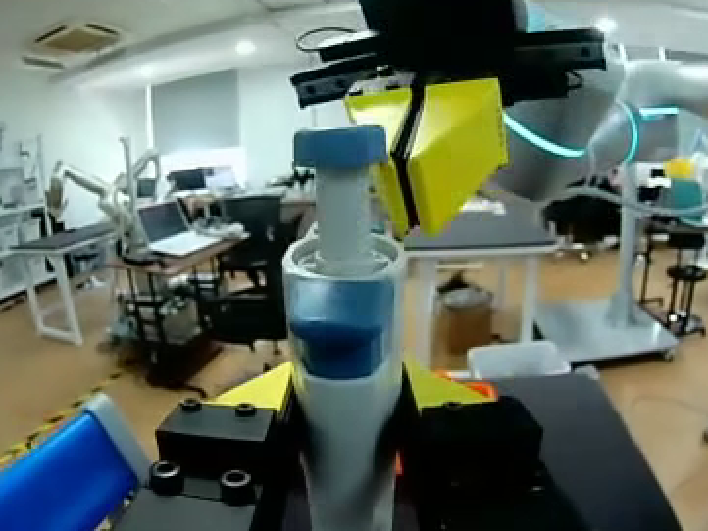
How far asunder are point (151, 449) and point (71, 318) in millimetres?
1539

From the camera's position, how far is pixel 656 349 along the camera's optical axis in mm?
1827

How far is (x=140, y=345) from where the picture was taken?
2594 mm

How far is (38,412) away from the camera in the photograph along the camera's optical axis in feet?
5.58

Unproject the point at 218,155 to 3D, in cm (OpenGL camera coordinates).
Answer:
(-191.5, 151.9, -552.2)

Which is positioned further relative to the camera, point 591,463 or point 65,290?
point 65,290

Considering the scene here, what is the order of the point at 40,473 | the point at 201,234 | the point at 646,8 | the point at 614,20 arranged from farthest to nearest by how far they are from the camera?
the point at 614,20
the point at 646,8
the point at 201,234
the point at 40,473

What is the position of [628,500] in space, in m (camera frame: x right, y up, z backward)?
(0.349, -0.319, -0.388)

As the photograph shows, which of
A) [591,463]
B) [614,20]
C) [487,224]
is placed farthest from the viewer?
[614,20]

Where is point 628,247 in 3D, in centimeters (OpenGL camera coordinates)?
(162.1, 5.1, -208.4)

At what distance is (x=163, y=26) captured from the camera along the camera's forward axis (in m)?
3.29

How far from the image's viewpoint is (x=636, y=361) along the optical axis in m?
1.91

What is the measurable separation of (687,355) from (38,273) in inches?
230.98

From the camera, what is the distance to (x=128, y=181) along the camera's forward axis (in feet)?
9.00

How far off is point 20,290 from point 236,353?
9.875 ft

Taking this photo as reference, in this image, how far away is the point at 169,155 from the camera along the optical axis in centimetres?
561.9

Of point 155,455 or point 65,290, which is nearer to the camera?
point 155,455

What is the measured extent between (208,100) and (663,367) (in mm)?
5925

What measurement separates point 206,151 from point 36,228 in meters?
2.68

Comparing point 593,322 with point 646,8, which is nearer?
point 593,322

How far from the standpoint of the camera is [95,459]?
0.758 feet

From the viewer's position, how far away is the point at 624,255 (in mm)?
2111

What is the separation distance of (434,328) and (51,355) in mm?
2645
